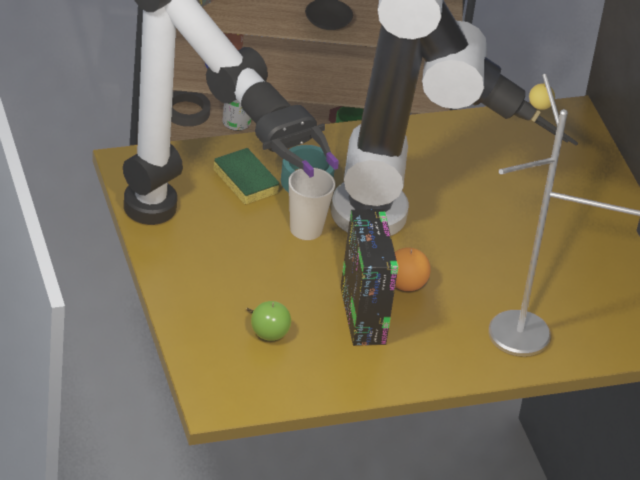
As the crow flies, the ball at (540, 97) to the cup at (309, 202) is 0.53 meters.
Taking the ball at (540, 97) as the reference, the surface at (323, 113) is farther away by 1.84 meters.
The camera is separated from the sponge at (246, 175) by 4.80 meters.
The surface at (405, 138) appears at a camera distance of 4.73 meters.
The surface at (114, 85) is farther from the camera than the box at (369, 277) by 2.03 meters.
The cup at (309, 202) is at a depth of 4.65 meters.
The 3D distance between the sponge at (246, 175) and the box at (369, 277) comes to 0.47 meters.
